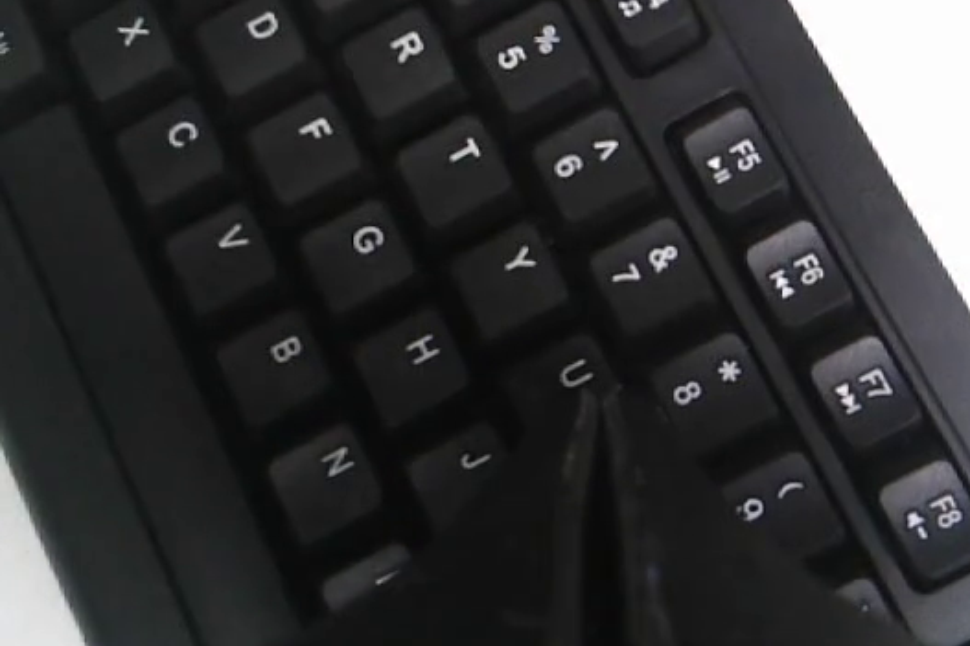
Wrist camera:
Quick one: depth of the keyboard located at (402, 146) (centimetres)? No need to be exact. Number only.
14

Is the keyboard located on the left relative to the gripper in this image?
Yep.

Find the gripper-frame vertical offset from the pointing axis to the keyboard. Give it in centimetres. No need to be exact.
up by 4

